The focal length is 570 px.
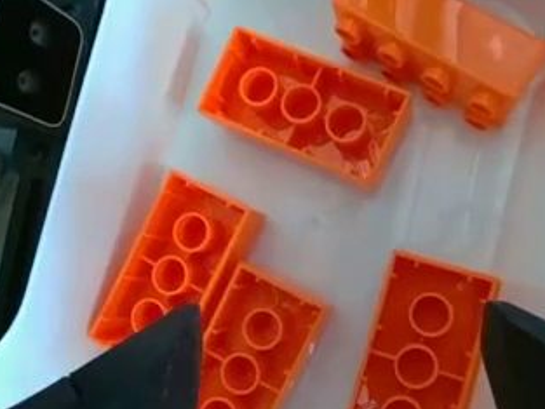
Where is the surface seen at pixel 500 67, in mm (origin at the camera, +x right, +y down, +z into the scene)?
(65, -39, 160)

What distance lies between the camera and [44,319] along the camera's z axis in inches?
6.54

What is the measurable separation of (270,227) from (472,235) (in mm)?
70

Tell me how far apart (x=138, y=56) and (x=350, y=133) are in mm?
74

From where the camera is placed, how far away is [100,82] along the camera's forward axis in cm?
17.2

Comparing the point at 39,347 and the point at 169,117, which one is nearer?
the point at 39,347

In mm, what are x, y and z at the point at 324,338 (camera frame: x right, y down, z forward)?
(18, 46, 192)

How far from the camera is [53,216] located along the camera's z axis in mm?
164

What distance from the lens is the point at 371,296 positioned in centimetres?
19.3

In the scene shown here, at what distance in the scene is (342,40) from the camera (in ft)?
0.621

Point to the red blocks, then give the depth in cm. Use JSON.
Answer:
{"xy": [302, 103], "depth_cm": 19.0}

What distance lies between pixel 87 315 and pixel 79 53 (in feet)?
0.331

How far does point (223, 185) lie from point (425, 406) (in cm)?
10.3

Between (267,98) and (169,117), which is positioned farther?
(169,117)

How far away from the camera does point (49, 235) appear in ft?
0.540

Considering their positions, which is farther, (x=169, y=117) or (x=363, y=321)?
(x=169, y=117)

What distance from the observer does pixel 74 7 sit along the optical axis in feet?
0.741

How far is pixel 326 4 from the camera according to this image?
0.207 meters
